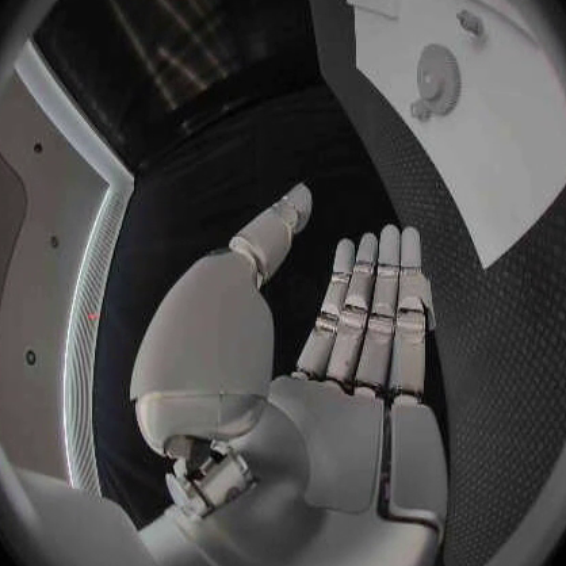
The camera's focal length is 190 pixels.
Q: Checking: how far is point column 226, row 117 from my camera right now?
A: 123.4 cm
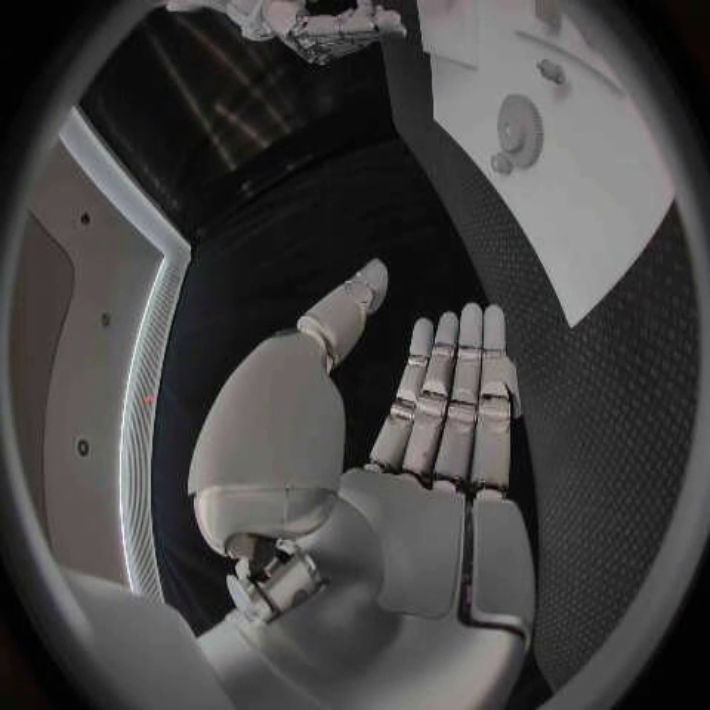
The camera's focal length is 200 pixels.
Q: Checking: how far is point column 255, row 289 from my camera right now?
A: 96.3 cm
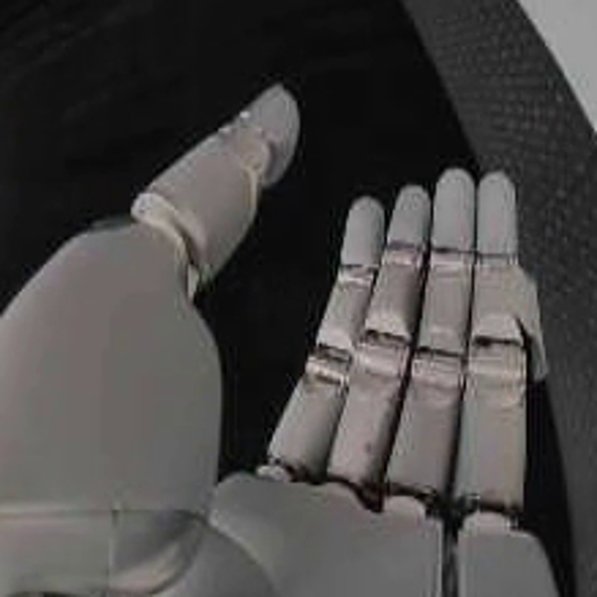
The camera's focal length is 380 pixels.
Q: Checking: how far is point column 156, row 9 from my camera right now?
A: 96.5 cm
